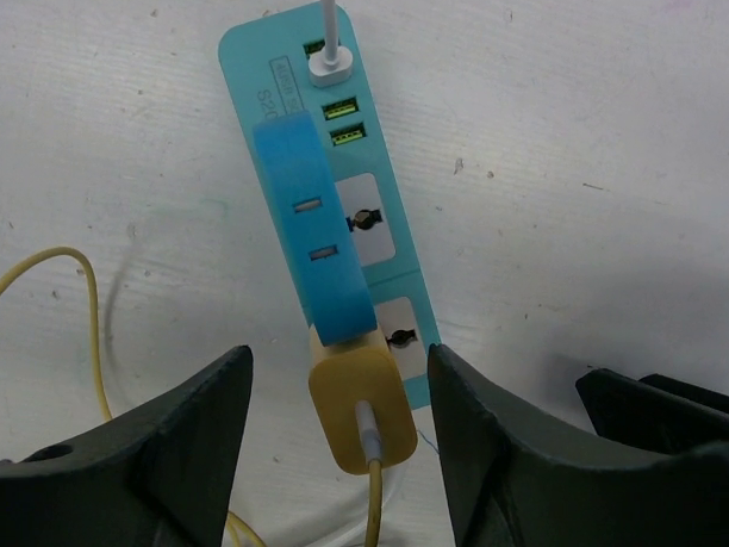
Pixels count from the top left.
Pixel [604, 246] appears at a camera distance of 0.213 m.
The camera's distance to pixel [273, 45] comes out to 0.160 m.
Seen from the camera, of pixel [101, 119] and pixel [648, 348] the further one is pixel [648, 348].
The camera's distance to pixel [205, 274] is greater than its distance to pixel [151, 428] by 0.119 m.
Relative to the camera, pixel [639, 117] sits at a depth of 0.204 m.
